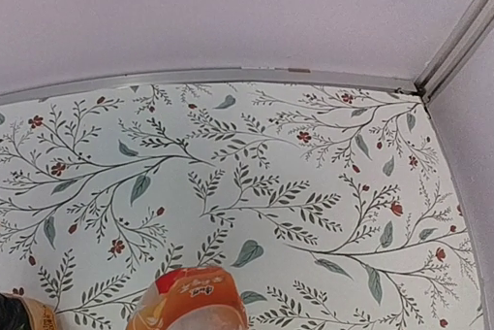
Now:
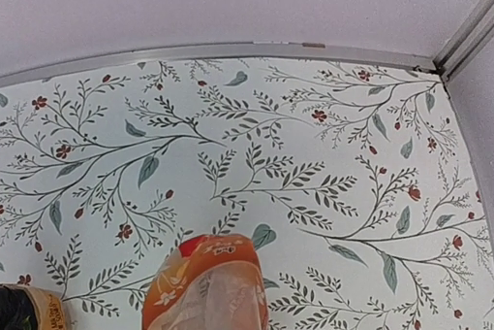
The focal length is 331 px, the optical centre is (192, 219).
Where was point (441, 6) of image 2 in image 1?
[420, 30]
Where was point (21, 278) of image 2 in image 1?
[15, 290]
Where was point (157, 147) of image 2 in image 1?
[149, 166]
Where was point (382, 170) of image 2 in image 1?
[364, 187]
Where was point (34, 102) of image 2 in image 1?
[30, 121]
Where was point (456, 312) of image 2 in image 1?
[442, 321]
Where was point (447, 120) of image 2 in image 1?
[427, 139]
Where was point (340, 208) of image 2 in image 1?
[325, 224]
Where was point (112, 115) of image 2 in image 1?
[106, 136]
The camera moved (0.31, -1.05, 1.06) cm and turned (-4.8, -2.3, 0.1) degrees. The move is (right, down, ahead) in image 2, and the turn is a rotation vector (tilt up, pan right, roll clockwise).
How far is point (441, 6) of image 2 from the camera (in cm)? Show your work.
Match in image 1: (420, 30)
Lens distortion: too large to triangulate
Depth: about 25.7 cm
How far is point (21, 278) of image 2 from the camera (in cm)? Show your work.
Match in image 1: (15, 290)
Lens distortion: too large to triangulate
Depth: about 27.5 cm
